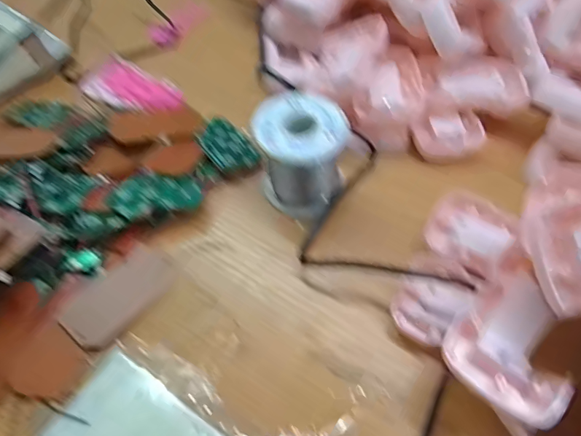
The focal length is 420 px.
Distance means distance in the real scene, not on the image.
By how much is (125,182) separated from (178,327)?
12.3cm

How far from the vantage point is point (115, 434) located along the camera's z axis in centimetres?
23.6

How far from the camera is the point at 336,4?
14.80 inches

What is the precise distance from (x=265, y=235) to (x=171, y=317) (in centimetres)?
8.5

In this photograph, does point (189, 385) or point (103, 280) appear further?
point (103, 280)

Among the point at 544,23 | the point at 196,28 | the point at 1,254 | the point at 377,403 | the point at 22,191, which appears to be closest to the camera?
the point at 377,403

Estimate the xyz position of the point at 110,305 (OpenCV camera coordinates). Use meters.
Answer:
(-0.115, 0.057, 0.277)

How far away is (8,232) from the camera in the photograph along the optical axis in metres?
0.283

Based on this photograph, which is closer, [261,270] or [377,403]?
[377,403]

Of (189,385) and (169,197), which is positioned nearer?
(189,385)

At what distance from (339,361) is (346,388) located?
0.016 metres

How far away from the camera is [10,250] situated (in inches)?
10.91

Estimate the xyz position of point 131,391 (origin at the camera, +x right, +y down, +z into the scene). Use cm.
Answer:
(-9.2, 10.1, 24.9)

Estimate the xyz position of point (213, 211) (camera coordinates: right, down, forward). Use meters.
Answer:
(-0.057, -0.005, 0.319)

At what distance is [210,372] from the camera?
255 mm

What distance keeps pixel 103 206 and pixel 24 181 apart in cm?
6.2

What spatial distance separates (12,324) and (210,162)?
17.0 cm

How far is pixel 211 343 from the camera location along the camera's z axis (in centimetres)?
26.5

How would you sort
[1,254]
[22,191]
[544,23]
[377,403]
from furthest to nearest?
[544,23] > [22,191] > [1,254] > [377,403]

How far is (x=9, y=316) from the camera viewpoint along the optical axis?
0.273 metres

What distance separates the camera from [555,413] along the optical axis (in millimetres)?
180

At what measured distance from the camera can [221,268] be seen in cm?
29.1

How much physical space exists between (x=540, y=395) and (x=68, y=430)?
24.7cm
